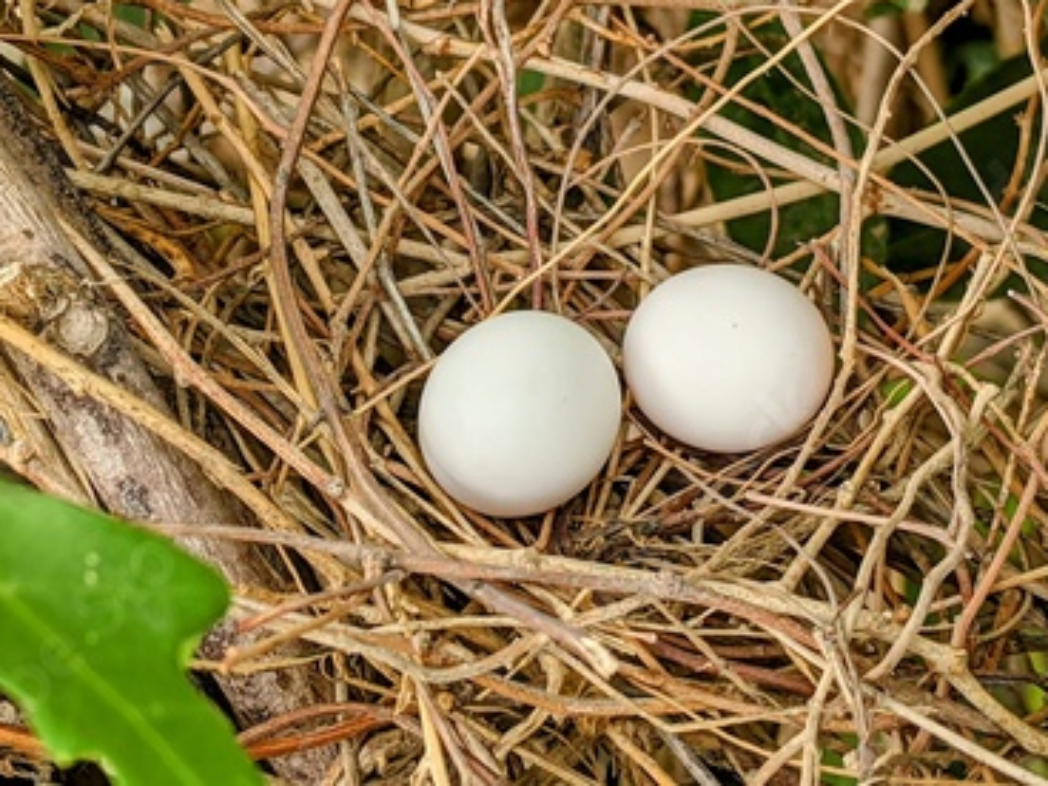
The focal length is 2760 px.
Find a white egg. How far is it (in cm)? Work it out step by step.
Position in the image: (727, 357)
Edges: (625, 348), (832, 365)
Size in the image = √((832 − 625)² + (365 − 348)²) = 208 px
Real size ≈ 2.7 cm
Depth = focal length × real size ÷ size in the image = 2760 × 2.7 ÷ 208 = 35.8 cm
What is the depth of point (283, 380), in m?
0.360
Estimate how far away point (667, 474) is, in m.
0.371
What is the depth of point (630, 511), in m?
0.363
